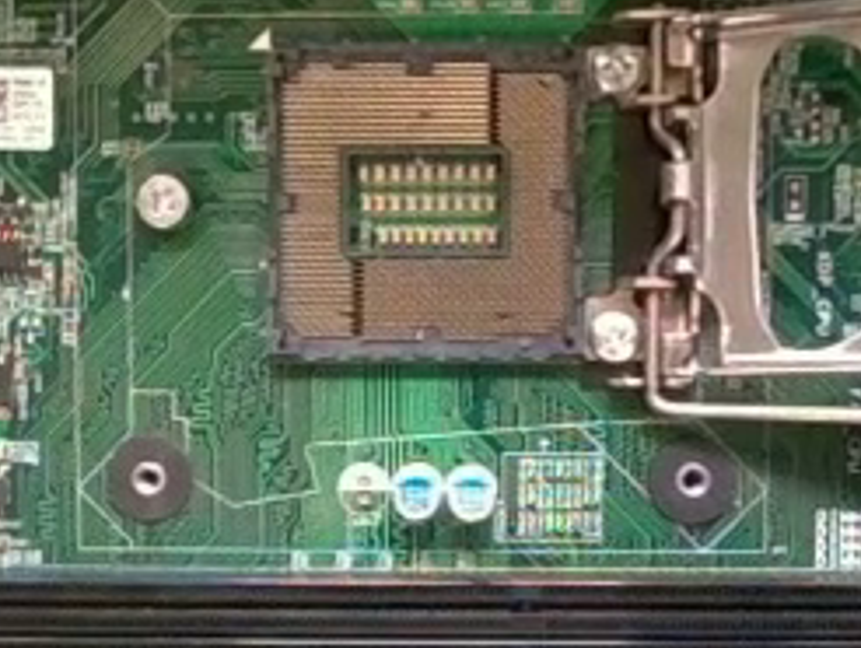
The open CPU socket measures 40 millimeters across.
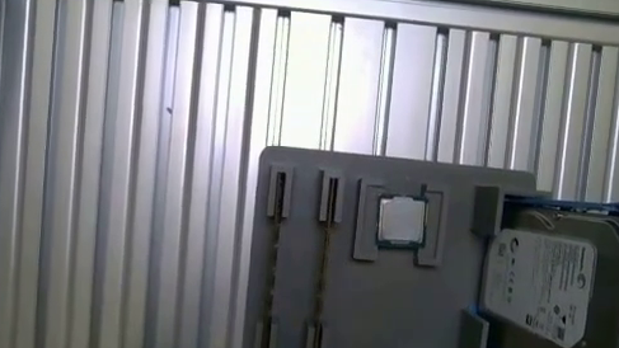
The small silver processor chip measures 33 millimeters across.
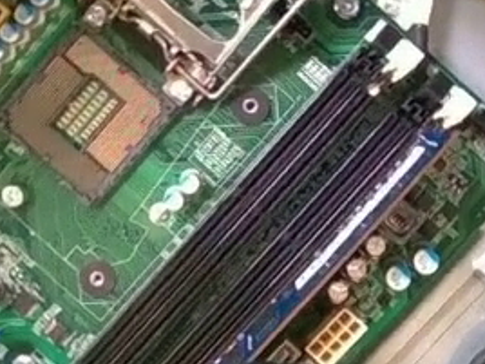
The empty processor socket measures 40 millimeters across.
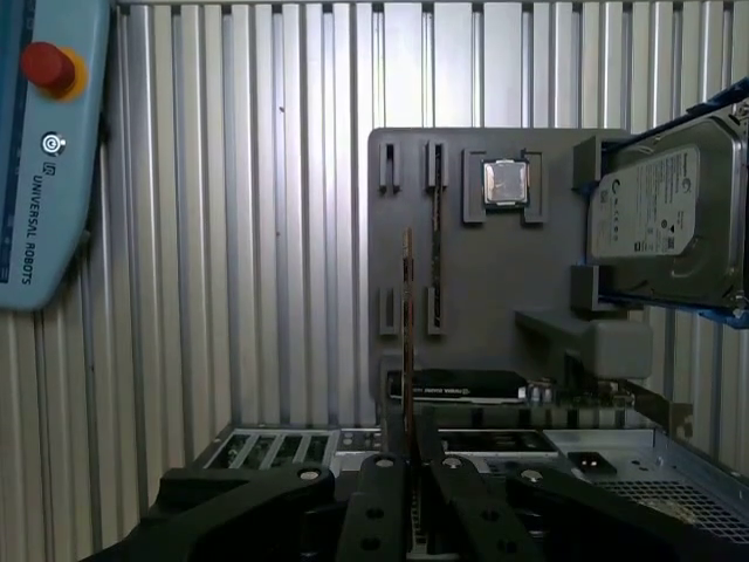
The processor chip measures 33 millimeters across.
